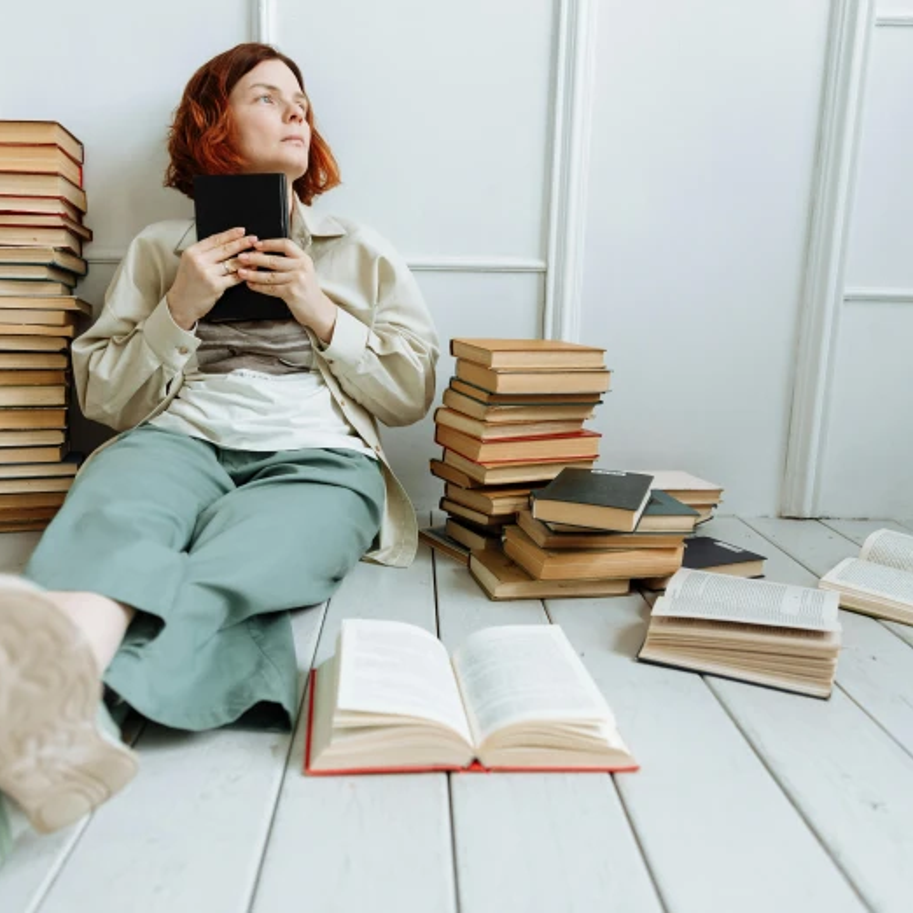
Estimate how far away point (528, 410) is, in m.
1.771
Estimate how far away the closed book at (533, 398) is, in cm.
176.2
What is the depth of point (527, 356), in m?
1.741
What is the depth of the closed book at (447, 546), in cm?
187.4
